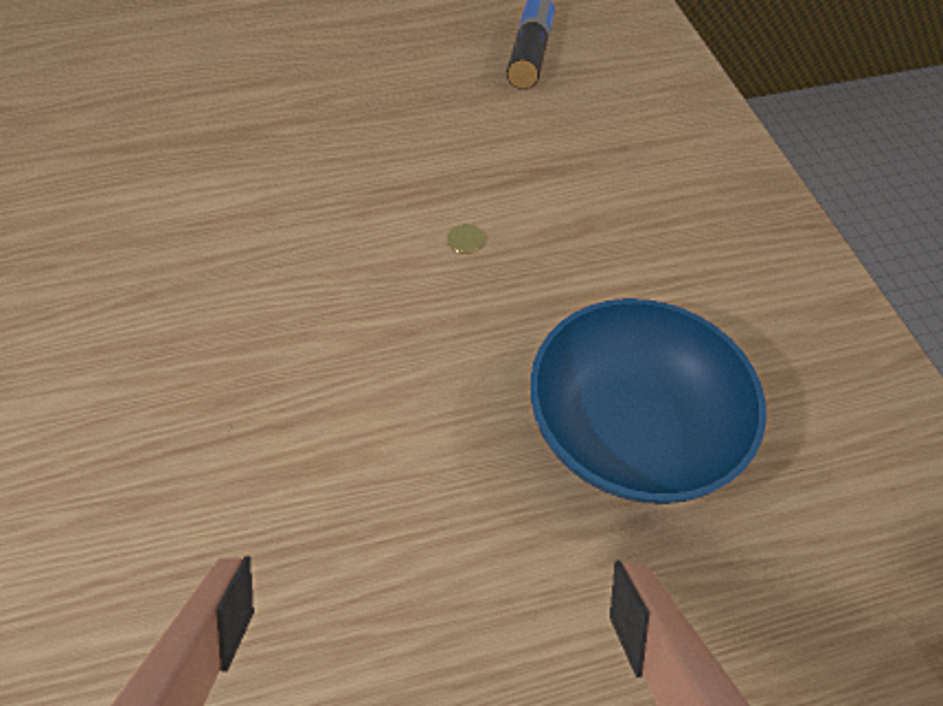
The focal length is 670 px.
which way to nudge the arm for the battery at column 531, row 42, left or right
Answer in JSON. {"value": "right"}
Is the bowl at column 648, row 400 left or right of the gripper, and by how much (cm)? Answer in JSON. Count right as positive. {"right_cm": 10.2}
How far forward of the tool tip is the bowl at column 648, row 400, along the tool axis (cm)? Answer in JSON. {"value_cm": 16.9}
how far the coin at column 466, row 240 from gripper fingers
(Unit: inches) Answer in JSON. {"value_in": 10.0}
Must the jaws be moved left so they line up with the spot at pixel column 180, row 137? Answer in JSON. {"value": true}
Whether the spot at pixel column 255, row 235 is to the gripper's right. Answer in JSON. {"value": false}
